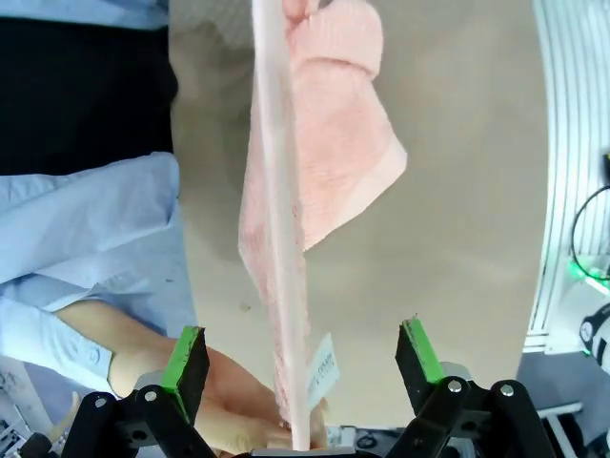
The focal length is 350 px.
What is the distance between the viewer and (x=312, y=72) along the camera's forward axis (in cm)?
37.1

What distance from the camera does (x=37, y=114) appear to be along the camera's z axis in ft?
1.026

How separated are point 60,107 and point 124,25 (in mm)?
171

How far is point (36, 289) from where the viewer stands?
29.1cm

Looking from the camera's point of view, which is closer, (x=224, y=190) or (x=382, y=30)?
(x=382, y=30)

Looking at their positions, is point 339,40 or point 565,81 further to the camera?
point 565,81

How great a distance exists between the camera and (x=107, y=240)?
390mm

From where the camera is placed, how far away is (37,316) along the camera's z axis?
275 mm

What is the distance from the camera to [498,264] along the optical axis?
481 millimetres

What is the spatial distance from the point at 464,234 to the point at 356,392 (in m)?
0.341

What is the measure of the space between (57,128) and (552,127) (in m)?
0.821

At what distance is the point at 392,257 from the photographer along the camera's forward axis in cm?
51.0

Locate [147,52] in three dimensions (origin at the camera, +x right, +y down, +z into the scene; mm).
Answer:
(-247, -285, 454)

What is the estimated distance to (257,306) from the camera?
0.576m

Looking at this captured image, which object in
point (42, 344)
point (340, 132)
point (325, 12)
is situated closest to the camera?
point (42, 344)

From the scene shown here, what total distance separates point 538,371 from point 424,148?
1.775 meters

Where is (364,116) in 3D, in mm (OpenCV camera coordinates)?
(76, -146, 412)

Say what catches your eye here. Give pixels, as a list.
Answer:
- small white tag [323,375]
